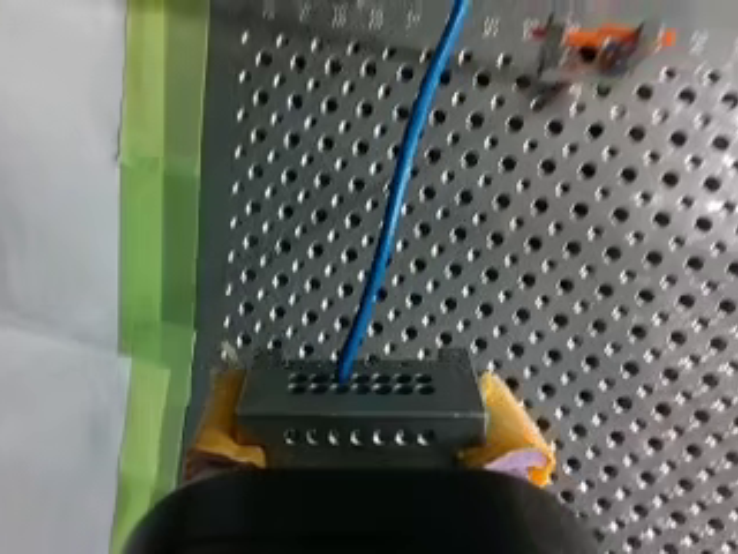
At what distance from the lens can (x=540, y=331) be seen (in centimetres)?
38.5

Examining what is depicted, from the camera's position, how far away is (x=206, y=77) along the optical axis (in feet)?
1.30

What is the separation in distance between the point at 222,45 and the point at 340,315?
0.17 metres

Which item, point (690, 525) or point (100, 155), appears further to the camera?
point (100, 155)

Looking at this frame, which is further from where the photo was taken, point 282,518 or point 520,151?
point 520,151

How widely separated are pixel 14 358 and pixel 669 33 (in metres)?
0.43

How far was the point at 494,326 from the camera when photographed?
38.9 cm

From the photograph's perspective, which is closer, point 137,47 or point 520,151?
point 520,151

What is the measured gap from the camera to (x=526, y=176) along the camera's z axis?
0.37 metres

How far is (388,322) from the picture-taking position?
15.73 inches

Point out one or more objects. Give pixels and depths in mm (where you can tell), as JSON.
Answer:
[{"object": "blue cable", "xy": [395, 220]}, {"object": "connector", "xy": [363, 393], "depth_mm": 117}, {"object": "table", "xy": [669, 347], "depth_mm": 374}]

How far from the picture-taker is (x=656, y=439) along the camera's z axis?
0.39 metres

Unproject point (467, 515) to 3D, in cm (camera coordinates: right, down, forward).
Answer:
(1.1, 2.7, 7.8)

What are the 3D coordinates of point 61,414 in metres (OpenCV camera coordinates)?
(-0.206, 0.092, 0.458)

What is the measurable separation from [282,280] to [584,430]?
0.19m

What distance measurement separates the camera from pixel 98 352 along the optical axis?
1.444 feet

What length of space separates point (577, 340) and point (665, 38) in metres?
0.16

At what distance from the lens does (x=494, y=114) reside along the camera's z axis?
0.37m
